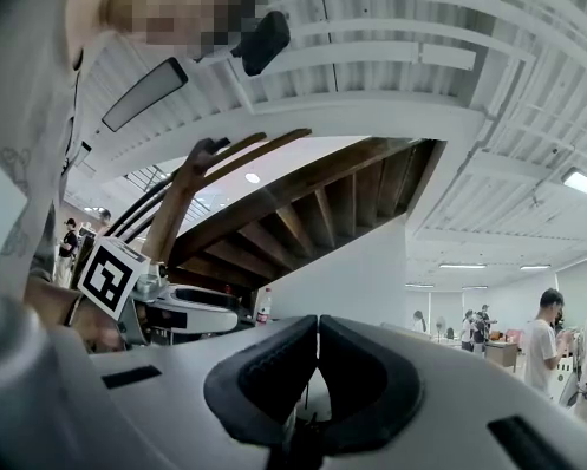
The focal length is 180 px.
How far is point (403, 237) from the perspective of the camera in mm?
1935

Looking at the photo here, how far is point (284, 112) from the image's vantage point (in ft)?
3.458

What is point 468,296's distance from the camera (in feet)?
12.488

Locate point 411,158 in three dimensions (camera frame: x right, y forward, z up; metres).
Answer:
(0.895, 1.132, 0.594)

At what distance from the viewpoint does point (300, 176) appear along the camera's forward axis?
1.074m

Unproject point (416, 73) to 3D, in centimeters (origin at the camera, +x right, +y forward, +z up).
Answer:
(74.1, 73.0, 103.8)

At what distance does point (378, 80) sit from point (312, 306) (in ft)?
7.138

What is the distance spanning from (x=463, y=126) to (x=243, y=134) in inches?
61.22

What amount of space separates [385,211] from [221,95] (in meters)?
2.021

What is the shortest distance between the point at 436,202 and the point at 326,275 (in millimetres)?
1451

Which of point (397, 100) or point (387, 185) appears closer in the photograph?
point (397, 100)

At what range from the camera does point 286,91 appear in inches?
44.31

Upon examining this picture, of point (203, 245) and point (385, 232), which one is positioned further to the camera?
point (385, 232)

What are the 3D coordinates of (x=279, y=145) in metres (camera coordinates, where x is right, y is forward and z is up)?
(-0.109, 1.167, 0.613)

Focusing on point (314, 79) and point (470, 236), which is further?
point (470, 236)

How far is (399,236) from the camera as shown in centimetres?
194.9

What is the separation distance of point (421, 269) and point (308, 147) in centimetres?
419.0

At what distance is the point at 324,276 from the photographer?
204.0 centimetres

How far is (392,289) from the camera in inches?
70.63

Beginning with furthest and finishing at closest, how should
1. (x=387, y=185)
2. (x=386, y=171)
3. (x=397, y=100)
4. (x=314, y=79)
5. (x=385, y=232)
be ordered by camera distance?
(x=385, y=232), (x=387, y=185), (x=386, y=171), (x=314, y=79), (x=397, y=100)

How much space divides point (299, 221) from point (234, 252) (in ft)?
1.958

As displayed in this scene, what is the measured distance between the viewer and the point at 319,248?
6.988 feet

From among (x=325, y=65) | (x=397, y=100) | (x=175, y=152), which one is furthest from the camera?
(x=175, y=152)
